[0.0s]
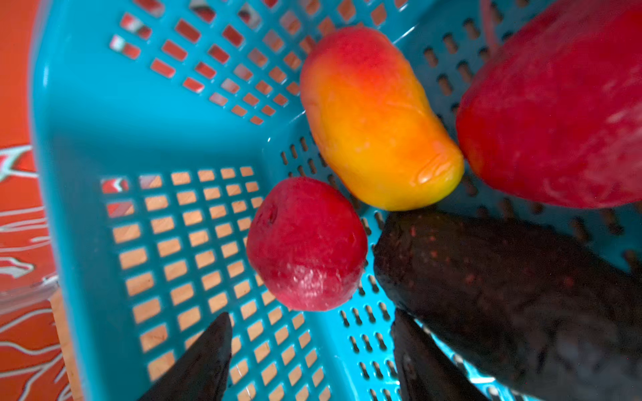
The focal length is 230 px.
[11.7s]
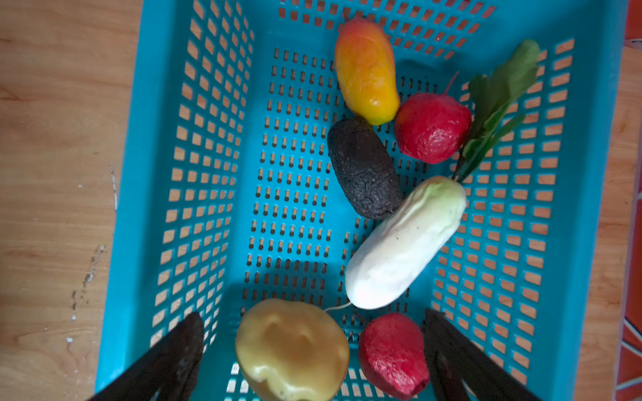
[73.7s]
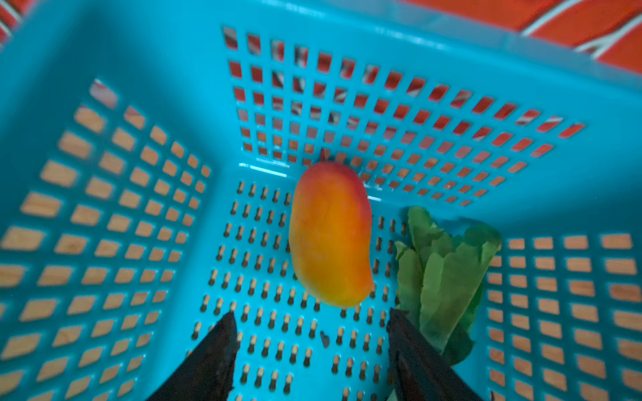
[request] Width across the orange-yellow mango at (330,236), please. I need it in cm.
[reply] roughly 4.7 centimetres
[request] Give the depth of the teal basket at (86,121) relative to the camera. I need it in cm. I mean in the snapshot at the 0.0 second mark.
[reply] Maybe 9.9 centimetres.
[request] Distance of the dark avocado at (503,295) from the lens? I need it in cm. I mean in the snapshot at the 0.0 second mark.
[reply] The dark avocado at (503,295) sits about 6.2 centimetres away.
